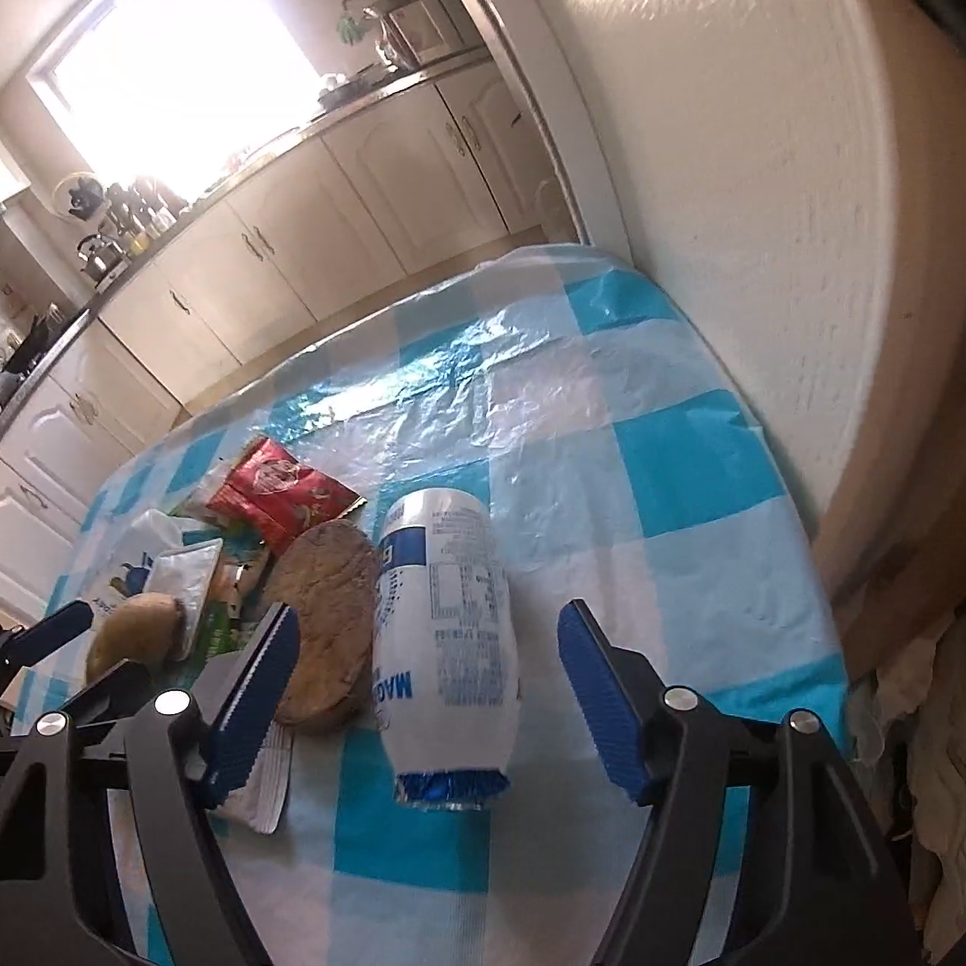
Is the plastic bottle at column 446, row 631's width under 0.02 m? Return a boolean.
False
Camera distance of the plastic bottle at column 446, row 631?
Roughly 11.3 cm.
